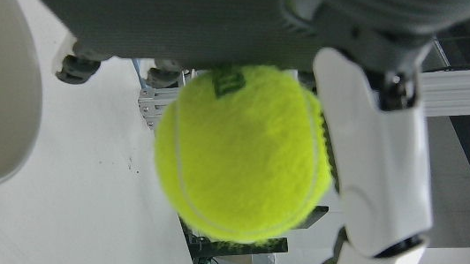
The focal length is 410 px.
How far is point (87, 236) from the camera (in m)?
0.460
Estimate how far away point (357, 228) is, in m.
0.086
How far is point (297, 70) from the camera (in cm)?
11.4
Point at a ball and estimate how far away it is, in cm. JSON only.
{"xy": [243, 155], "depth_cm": 11.1}
